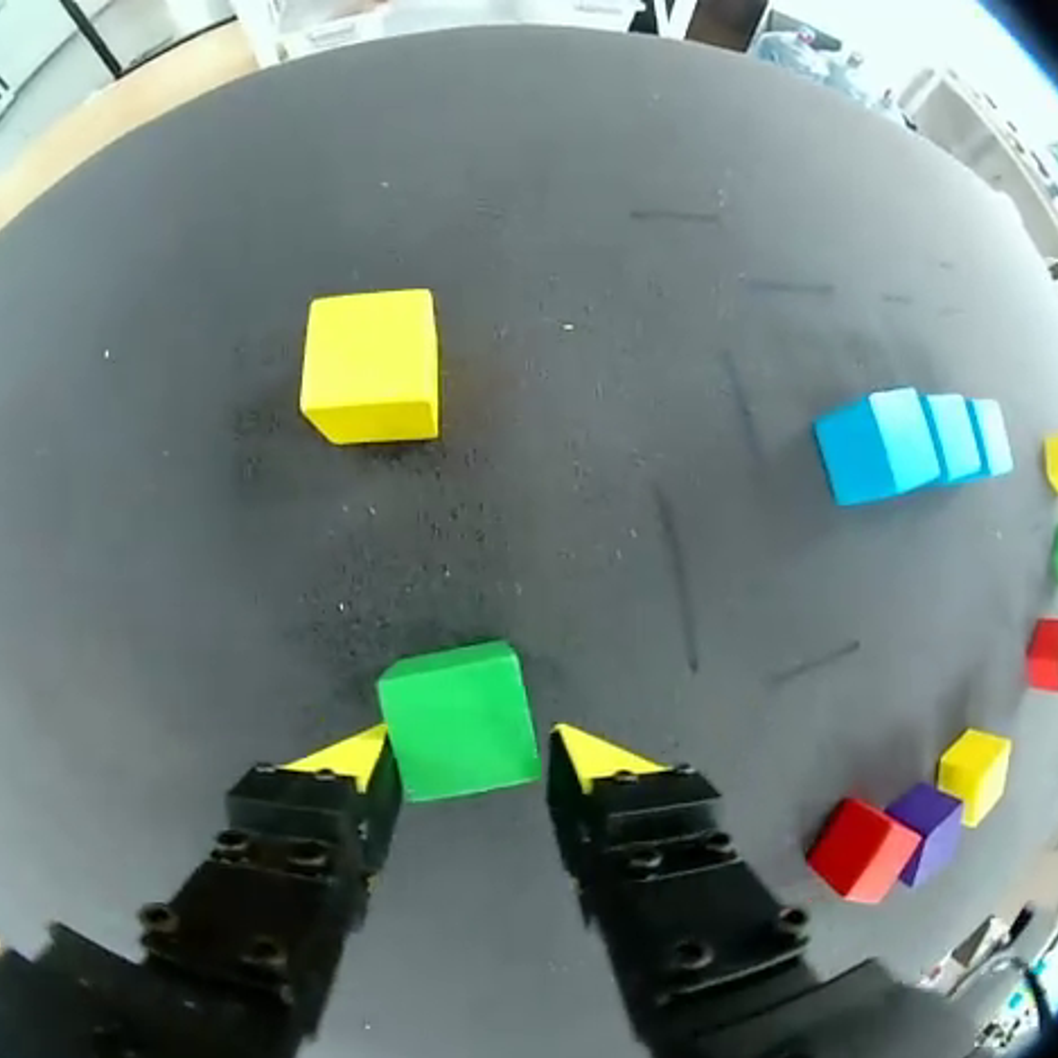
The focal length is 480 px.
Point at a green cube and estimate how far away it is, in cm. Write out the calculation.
Pixel: (454, 704)
Edges: (391, 736), (528, 707)
Apparent size = √((528 - 391)² + (736 - 707)²) = 140 px
Actual size ≈ 3.0 cm
Distance = focal length × actual size / apparent size = 480 × 3.0 / 140 = 10.3 cm
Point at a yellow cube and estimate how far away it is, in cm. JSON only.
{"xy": [368, 373], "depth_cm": 9.9}
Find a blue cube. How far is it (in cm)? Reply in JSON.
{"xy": [874, 452], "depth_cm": 9.9}
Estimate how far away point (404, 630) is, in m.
0.126
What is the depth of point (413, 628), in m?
0.126
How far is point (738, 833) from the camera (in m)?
0.120
